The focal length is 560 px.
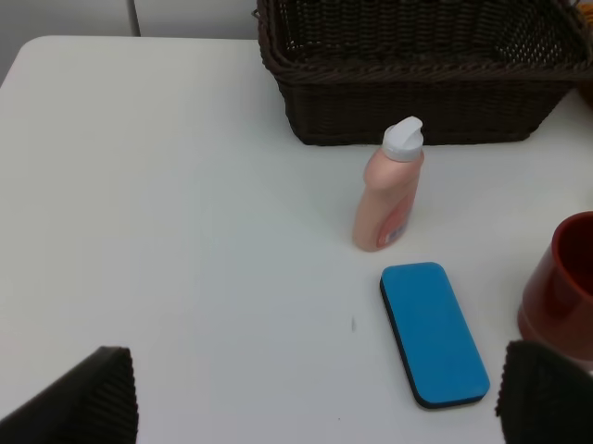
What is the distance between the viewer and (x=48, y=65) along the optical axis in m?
0.613

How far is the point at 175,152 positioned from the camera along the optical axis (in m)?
0.540

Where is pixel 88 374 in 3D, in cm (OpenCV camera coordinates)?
(-3.9, 2.7, 10.4)

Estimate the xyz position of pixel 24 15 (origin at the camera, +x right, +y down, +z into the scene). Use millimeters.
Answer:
(-338, -257, 692)

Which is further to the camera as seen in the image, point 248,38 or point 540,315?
point 248,38

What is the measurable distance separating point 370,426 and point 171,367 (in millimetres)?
144

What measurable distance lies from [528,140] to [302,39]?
0.272 meters

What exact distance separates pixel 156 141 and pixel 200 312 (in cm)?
20.2

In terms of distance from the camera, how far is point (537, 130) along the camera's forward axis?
23.50 inches

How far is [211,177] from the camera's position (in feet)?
1.713

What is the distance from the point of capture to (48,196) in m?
0.492

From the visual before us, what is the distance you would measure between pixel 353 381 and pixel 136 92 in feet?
1.250

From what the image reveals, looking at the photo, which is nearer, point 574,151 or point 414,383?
point 414,383

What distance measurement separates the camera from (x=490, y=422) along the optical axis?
39.4 cm

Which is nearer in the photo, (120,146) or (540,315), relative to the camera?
(540,315)

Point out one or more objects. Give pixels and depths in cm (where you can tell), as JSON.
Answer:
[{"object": "red cup", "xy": [565, 278], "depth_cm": 36.2}, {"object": "eraser", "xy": [435, 334], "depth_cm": 41.5}, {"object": "dark basket", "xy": [417, 111]}]

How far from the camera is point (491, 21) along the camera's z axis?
64.9 centimetres

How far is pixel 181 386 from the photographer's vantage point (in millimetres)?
392
